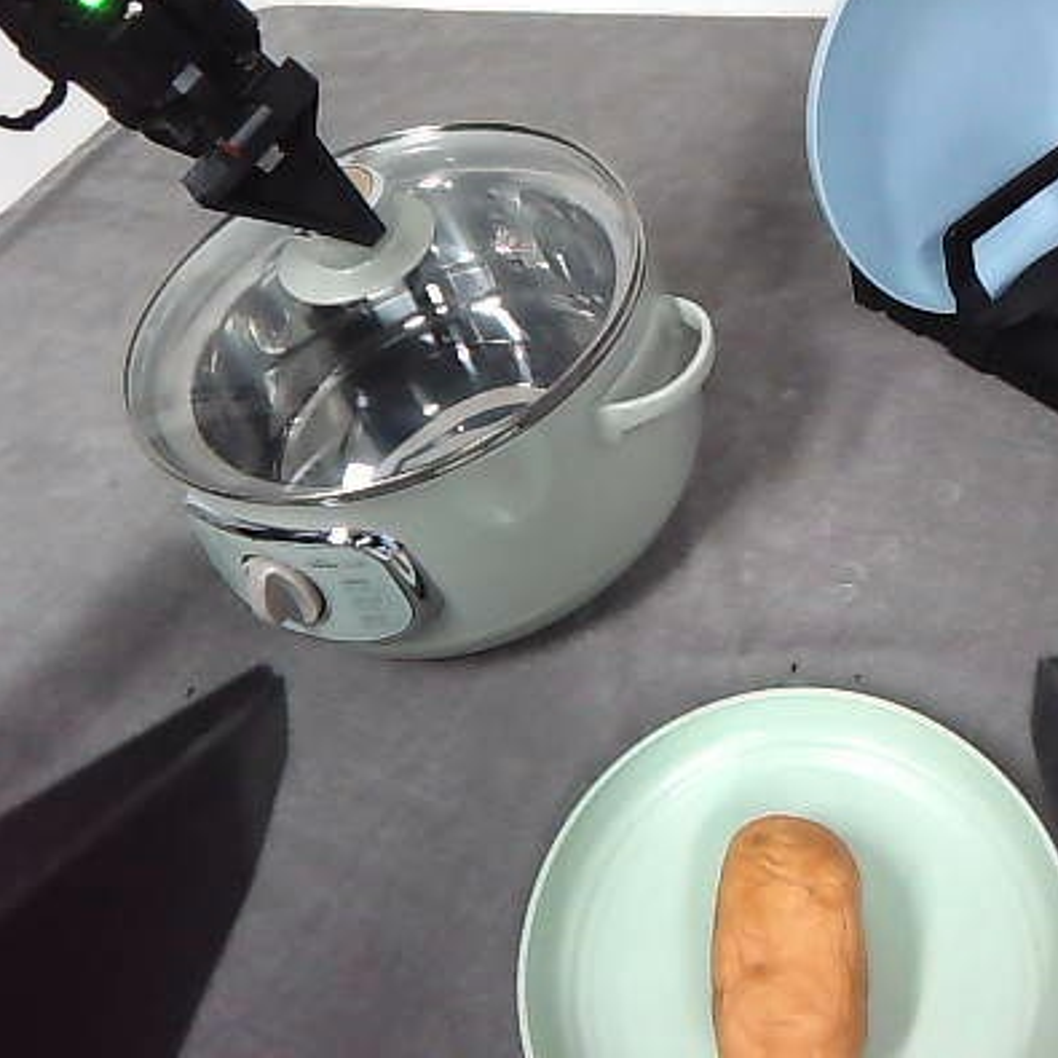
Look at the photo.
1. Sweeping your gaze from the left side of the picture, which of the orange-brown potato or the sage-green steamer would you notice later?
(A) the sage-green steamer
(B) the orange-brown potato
B
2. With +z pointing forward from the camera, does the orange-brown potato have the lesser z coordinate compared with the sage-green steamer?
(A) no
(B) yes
B
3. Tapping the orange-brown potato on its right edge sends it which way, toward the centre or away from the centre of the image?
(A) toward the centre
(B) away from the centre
A
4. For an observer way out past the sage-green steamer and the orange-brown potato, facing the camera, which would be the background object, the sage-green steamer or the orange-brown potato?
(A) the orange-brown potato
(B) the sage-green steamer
A
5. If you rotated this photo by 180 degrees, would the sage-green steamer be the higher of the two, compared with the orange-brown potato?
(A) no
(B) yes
A
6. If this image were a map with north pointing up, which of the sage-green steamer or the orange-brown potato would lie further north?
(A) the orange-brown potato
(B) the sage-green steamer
B
